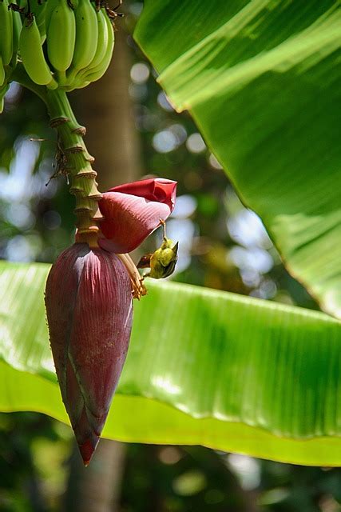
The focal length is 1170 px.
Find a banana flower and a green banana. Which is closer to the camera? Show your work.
Banana flower: pixel (101, 303), depth ≈ 119.0 cm
Green banana: pixel (106, 59), depth ≈ 139.3 cm
Comparison: 119.0 < 139.3
Closer to the camera: banana flower
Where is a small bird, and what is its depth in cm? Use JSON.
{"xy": [160, 258], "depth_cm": 127.5}
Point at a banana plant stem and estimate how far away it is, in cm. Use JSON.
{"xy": [72, 157], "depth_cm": 125.4}
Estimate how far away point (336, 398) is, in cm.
178.1
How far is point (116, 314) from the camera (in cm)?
119.8
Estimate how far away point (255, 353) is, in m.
1.846
